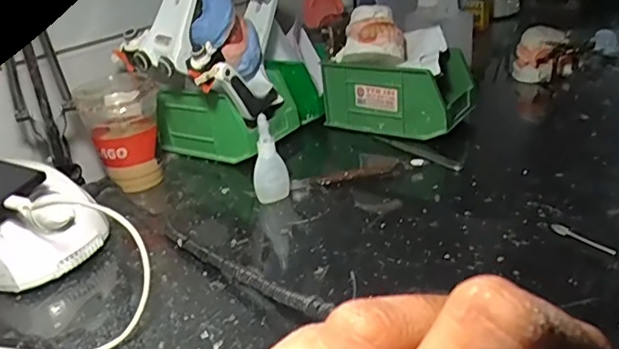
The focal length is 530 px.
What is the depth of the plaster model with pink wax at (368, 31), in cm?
66.0
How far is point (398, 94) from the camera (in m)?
0.639
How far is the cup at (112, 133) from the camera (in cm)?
59.6
